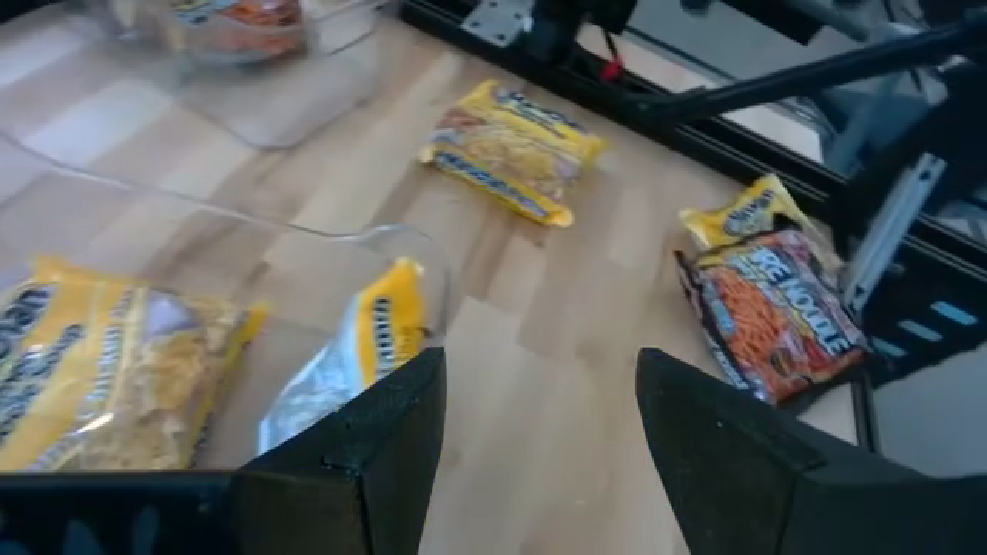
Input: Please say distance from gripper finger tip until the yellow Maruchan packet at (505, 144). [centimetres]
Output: Distance is 31.9 centimetres.
